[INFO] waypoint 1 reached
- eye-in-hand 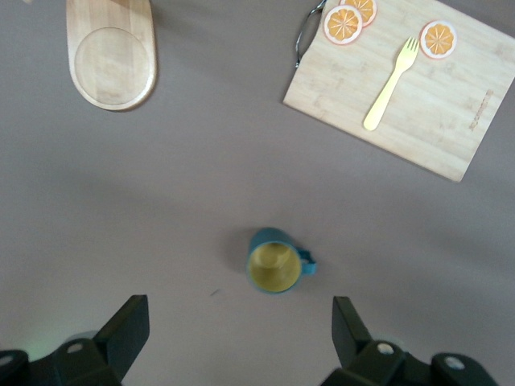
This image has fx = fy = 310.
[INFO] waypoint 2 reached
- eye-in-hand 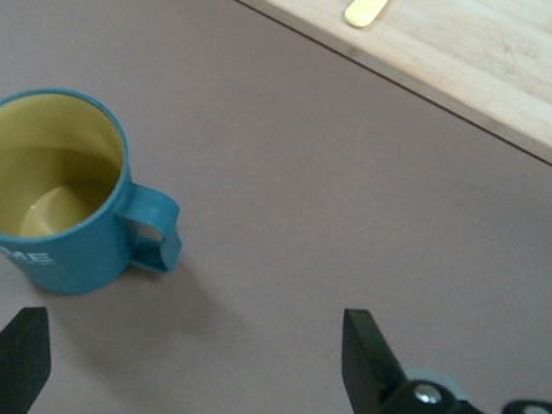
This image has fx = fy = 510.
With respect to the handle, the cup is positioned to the left in the frame.
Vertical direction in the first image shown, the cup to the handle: up.
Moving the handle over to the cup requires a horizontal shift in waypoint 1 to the left.
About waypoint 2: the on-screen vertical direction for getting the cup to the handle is up
